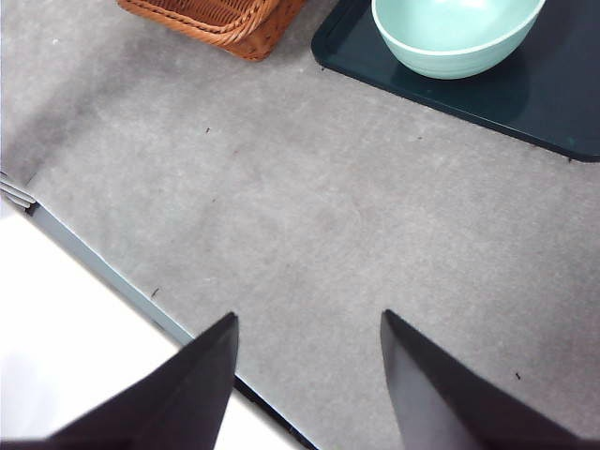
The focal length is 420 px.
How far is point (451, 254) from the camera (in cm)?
29.1
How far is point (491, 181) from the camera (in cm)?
30.1
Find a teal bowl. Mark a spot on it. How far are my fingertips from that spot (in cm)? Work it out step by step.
Where the fingertips would meet: pixel (310, 325), depth ≈ 12.3 cm
Teal bowl: pixel (446, 39), depth ≈ 34.8 cm
Ahead = object depth - fingertip depth = 34.8 - 12.3 = 22.5 cm
Right of the fingertips ≈ 11.3 cm
Down from the fingertips ≈ -18.0 cm
Total distance = √(ahead² + right² + down²) = √(22.5² + 11.3² + (-18.0)²) = 31.0 cm
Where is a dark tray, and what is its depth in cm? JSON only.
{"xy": [538, 97], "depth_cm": 30.9}
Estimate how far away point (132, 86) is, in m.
0.457
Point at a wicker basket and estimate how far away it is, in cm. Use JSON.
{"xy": [245, 27], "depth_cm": 35.1}
